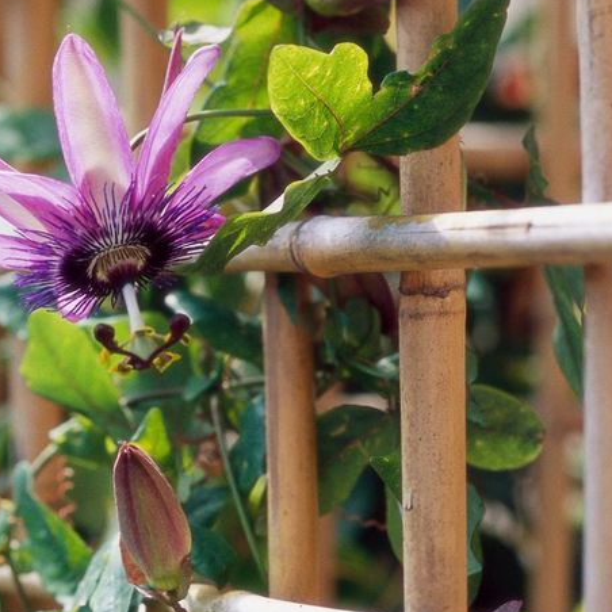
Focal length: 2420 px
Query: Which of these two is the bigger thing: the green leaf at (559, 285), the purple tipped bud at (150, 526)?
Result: the green leaf
